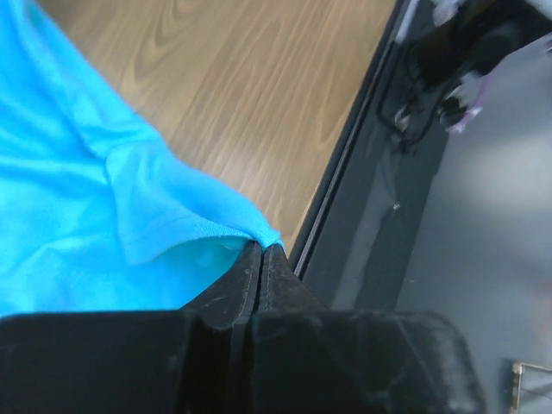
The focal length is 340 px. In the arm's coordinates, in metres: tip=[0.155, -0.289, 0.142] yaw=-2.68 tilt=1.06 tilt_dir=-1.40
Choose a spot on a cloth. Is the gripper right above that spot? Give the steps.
Cloth: at (112, 226)
Going straight down, the gripper lands at: (193, 248)
Gap right in the image: about -0.061 m
Gap up in the image: about 0.016 m
Image right, in the arm's axes = (cos(yaw), sin(yaw)) = (cos(-2.68), sin(-2.68)) = (-0.895, -0.445)
Image up, in the arm's axes = (-sin(yaw), cos(yaw)) = (0.445, -0.895)
Move = gap right * image right + gap up * image up = -0.061 * (-0.895, -0.445) + 0.016 * (0.445, -0.895) = (0.062, 0.013) m
Goal = tip + move = (0.155, -0.289) + (0.062, 0.013) = (0.217, -0.276) m
Distance to move = sqrt(0.062^2 + 0.013^2) = 0.063 m
Lined up (within 0.02 m)? 0.063 >= 0.02, so no
